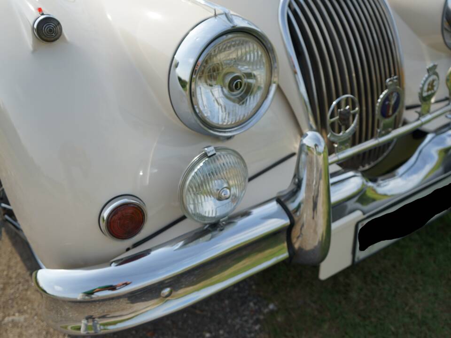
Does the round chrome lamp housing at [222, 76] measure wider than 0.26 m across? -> No
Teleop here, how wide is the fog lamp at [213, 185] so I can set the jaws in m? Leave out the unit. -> 0.136
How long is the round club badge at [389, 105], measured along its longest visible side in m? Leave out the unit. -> 0.129
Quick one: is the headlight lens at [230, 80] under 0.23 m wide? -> Yes
